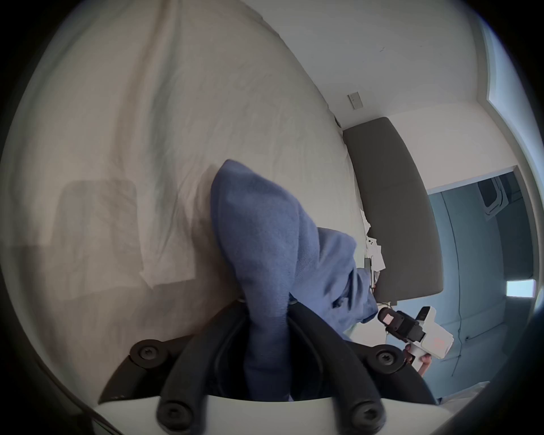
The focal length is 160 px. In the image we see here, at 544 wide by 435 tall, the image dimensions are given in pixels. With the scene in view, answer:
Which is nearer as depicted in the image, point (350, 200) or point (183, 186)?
point (183, 186)

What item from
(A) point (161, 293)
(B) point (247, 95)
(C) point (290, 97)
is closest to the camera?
(A) point (161, 293)

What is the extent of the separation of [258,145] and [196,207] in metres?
0.100

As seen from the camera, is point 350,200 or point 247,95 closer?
point 247,95

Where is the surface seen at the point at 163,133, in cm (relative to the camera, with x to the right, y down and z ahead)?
(-6.7, -5.2, 7.5)

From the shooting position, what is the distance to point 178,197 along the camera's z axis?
8.2cm

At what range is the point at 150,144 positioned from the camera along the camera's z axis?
68mm

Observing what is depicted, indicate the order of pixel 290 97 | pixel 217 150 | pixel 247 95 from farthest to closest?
pixel 290 97 > pixel 247 95 > pixel 217 150

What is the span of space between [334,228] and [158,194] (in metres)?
0.315

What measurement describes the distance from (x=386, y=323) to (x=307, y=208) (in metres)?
0.296

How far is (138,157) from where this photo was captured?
0.063 metres

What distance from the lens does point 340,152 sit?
72.5 centimetres

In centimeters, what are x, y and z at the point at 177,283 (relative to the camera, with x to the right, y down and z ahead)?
(-5.1, 3.5, 7.2)

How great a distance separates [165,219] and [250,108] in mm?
157

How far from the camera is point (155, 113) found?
0.070m

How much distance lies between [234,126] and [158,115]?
73mm

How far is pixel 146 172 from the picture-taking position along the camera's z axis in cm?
6.7

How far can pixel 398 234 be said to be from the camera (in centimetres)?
80.9

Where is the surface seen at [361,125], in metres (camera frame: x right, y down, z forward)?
(0.834, -0.876, 1.201)

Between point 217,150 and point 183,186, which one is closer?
point 183,186

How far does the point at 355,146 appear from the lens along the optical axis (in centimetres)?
119.3

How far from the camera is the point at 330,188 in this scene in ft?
1.200

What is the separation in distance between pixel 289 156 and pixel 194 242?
176 millimetres
